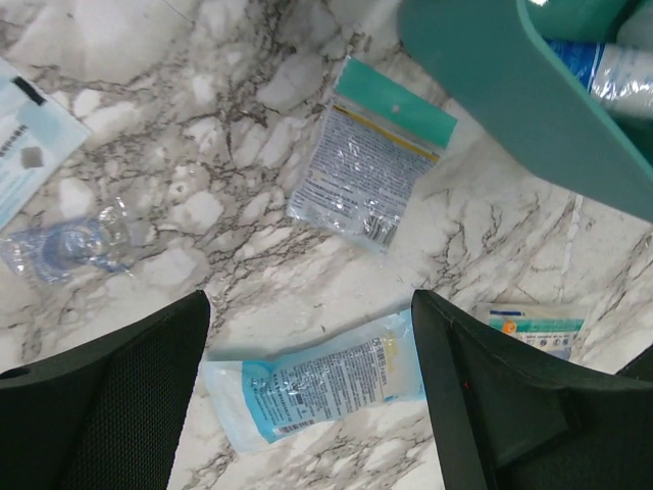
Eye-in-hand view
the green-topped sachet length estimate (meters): 0.092
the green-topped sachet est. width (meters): 0.065
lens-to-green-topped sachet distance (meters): 0.234
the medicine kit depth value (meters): 0.149
